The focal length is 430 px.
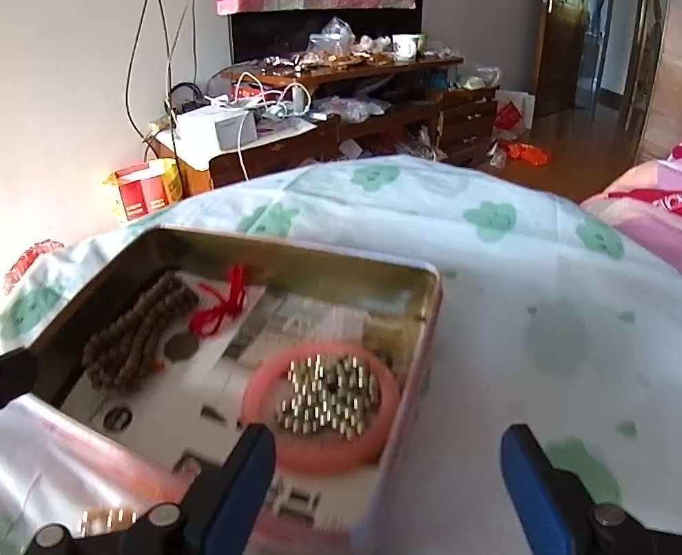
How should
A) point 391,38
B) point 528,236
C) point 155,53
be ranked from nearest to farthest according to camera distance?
point 528,236 < point 155,53 < point 391,38

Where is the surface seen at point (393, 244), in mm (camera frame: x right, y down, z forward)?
(39, -25, 310)

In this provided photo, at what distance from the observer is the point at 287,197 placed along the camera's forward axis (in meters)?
0.363

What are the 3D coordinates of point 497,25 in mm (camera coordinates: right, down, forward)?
(887, -1561, 2105)

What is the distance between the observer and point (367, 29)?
149.7 centimetres

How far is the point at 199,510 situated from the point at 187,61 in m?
1.513

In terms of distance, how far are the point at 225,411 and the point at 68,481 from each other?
0.097m

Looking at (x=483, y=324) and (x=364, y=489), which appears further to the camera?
(x=483, y=324)

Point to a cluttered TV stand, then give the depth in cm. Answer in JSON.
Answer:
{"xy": [328, 114], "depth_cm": 124.0}

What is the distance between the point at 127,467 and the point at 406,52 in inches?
59.51

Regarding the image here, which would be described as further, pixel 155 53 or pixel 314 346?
pixel 155 53

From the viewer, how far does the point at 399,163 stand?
0.427 meters

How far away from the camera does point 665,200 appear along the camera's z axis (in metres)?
0.560

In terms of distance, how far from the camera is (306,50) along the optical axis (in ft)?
4.415

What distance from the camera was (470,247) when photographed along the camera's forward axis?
0.992 feet

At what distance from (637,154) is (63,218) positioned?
10.643ft

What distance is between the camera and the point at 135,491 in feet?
0.525

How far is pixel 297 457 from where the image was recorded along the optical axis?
0.175m
